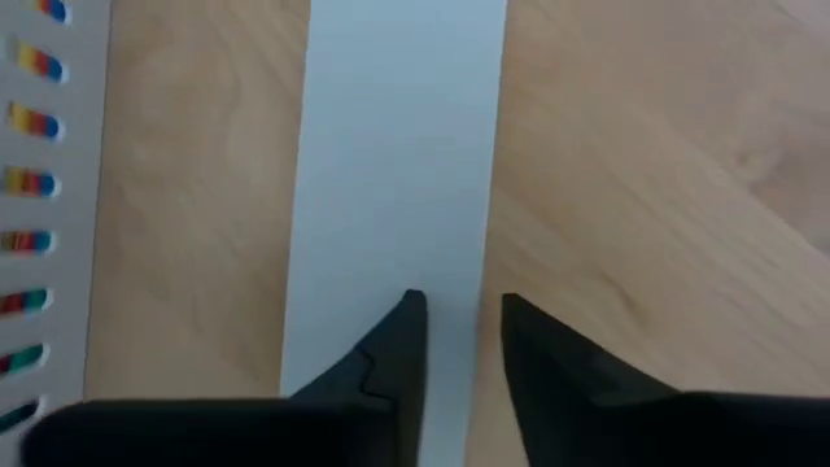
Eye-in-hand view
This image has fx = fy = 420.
Tell me the horizontal and vertical moves to align the end effector with the white cover strip located at column 405, row 53. I need it in millimeters. Answer in JSON. Positive means right and up.
Answer:
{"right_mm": -14, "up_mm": 61}
Determine if the end effector, advanced 67 mm along its pointing direction, would still be short of the white cover strip located at column 405, row 53. Answer in JSON.
Answer:
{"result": false}
